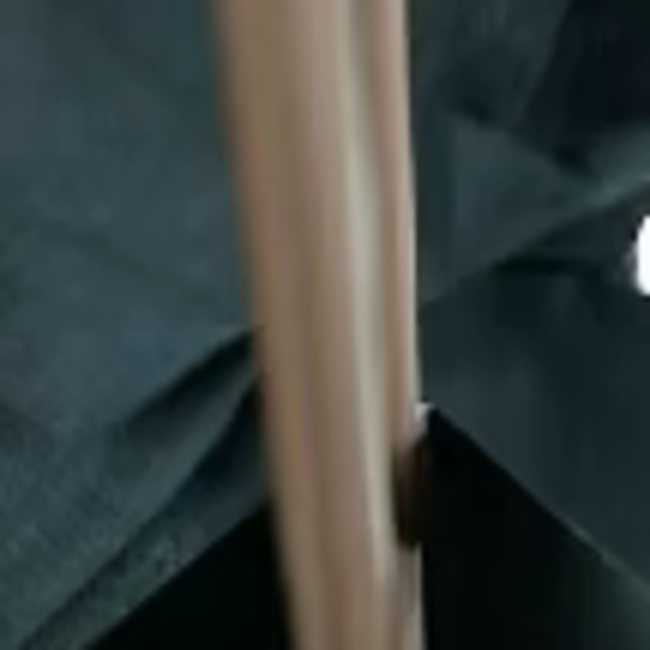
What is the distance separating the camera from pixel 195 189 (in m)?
0.195

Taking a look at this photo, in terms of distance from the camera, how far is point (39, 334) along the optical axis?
0.646ft

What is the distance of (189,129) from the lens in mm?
193

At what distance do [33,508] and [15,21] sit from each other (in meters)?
0.067

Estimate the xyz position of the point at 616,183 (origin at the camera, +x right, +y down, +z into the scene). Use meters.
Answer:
(0.049, -0.024, 0.239)

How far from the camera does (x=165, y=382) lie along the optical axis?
0.206 metres

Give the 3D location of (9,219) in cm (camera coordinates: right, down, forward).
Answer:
(-4.2, -1.4, 19.2)

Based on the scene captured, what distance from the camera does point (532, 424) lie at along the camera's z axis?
9.51 inches

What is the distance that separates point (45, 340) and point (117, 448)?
0.067ft

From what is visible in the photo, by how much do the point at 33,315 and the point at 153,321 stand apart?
0.054 feet

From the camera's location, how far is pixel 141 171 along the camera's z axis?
0.634 ft

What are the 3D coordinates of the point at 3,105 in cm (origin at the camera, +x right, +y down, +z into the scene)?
(-4.2, -2.9, 18.7)

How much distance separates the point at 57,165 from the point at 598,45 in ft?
0.323

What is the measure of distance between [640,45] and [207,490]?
0.103 m

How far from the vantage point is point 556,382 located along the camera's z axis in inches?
9.58

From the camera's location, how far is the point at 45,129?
0.622 ft

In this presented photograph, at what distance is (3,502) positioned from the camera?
0.203 metres

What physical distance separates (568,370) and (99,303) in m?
0.085
